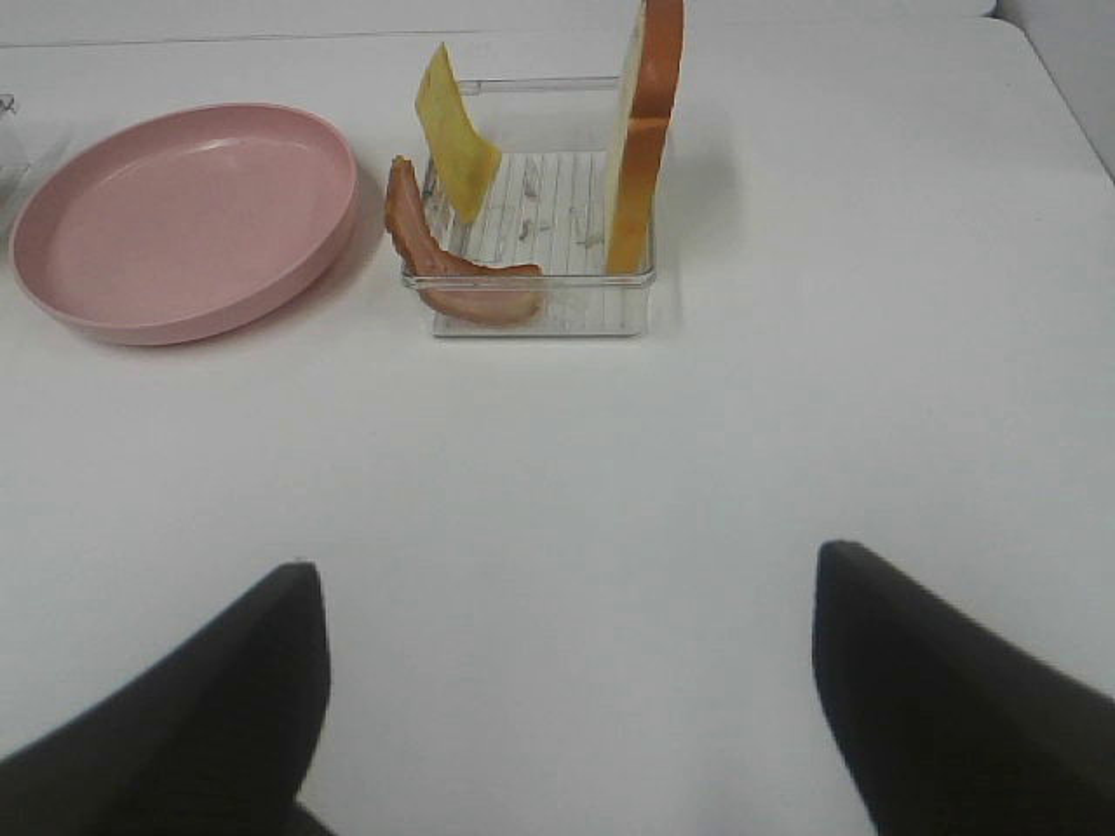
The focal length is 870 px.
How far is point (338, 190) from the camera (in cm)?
54.4
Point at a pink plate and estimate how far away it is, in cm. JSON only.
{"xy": [175, 220], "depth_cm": 54.8}
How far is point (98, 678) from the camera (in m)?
0.366
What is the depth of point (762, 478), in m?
0.411
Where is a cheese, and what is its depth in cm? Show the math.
Pixel: (455, 150)
Edges: (426, 70), (485, 202)
Size in the image = sqrt((485 - 426)^2 + (202 - 70)^2) = 145 px
Actual size ≈ 8.9 cm
Depth = focal length * actual size / size in the image = 870 * 8.9 / 145 = 53.4 cm
